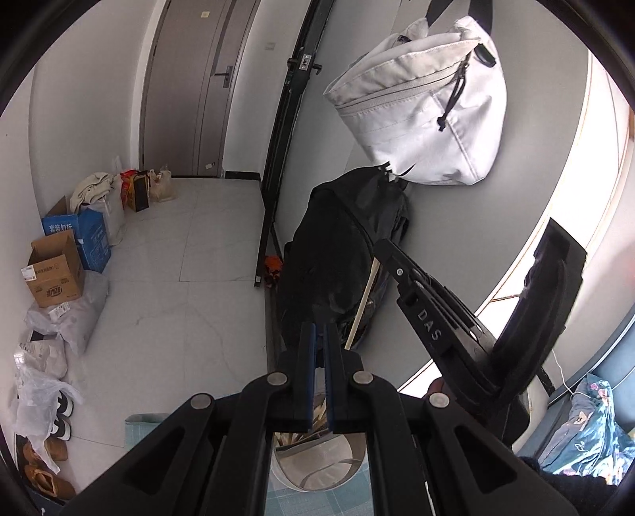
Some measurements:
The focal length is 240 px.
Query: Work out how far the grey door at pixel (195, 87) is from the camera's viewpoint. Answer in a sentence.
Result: The grey door at pixel (195, 87) appears at a camera distance of 1446 mm.
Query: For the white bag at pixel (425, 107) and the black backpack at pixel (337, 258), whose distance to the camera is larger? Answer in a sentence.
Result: When the white bag at pixel (425, 107) and the black backpack at pixel (337, 258) are compared by camera distance, the farther is the black backpack.
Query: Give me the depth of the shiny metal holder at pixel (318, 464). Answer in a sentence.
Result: Along the camera's viewing axis, the shiny metal holder at pixel (318, 464) is 229 mm out.
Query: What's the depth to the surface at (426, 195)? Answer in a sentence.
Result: Measured from the camera, the surface at (426, 195) is 378 mm away.
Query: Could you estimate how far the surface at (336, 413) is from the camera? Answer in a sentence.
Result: Judging by eye, the surface at (336, 413) is 62 mm from the camera.
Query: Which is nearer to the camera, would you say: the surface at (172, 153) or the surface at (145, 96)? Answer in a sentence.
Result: Of the surface at (172, 153) and the surface at (145, 96), the lower depth value goes to the surface at (145, 96).
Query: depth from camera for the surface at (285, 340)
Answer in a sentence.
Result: In camera coordinates, the surface at (285, 340) has a depth of 600 mm.
